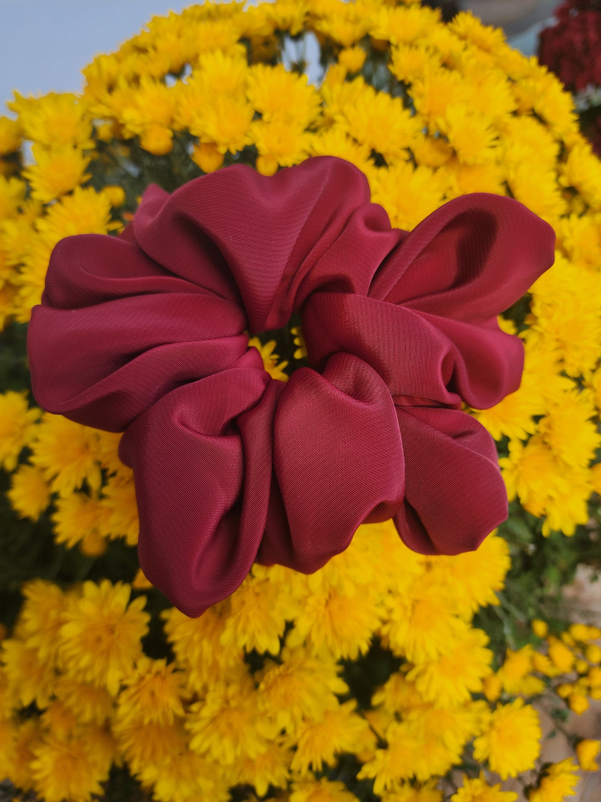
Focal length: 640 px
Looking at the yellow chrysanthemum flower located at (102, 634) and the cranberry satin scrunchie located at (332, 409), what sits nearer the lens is the cranberry satin scrunchie.
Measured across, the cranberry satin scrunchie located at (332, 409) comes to 123 mm.
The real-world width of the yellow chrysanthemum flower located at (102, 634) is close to 34 mm.
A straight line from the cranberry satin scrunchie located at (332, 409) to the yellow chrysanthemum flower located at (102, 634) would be 121 mm long.
